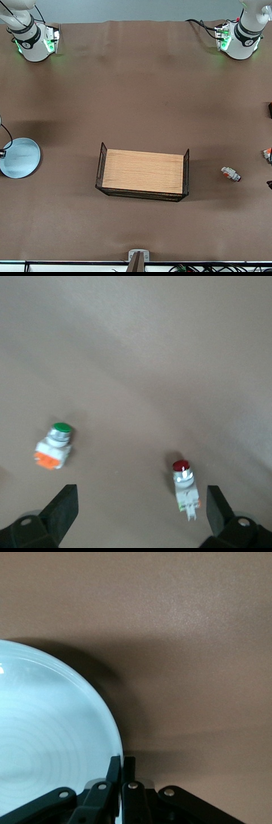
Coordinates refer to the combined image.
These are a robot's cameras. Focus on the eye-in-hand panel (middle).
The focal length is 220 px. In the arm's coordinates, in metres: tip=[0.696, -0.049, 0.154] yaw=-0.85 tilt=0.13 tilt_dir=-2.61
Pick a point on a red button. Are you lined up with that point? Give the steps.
Red button: at (184, 487)
Spot straight below the gripper: (151, 433)
Error right in the image ≈ 0.046 m
Error up in the image ≈ -0.071 m
Image right, in the arm's axes = (cos(yaw), sin(yaw)) = (cos(-0.85), sin(-0.85)) = (0.660, -0.751)
Image up, in the arm's axes = (-sin(yaw), cos(yaw)) = (0.751, 0.660)
Move = error right × image right + error up × image up = 0.046 × (0.660, -0.751) + (-0.071) × (0.751, 0.660) = (-0.023, -0.081) m
Goal = tip + move = (0.696, -0.049) + (-0.023, -0.081) = (0.673, -0.130) m
Distance to move = √((-0.023)² + (-0.081)²) = 0.084 m
Lined up (within 0.02 m)? 0.084 ≥ 0.02, so no
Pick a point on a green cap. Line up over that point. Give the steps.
Green cap: at (62, 427)
Spot straight below the gripper: (151, 433)
Error right in the image ≈ -0.126 m
Error up in the image ≈ 0.013 m
Image right, in the arm's axes = (cos(yaw), sin(yaw)) = (cos(-0.85), sin(-0.85)) = (0.660, -0.751)
Image up, in the arm's axes = (-sin(yaw), cos(yaw)) = (0.751, 0.660)
Move = error right × image right + error up × image up = -0.126 × (0.660, -0.751) + 0.013 × (0.751, 0.660) = (-0.073, 0.103) m
Goal = tip + move = (0.696, -0.049) + (-0.073, 0.103) = (0.623, 0.054) m
Distance to move = √((-0.073)² + 0.103²) = 0.126 m
Already lined up (within 0.02 m)? 0.126 ≥ 0.02, so no
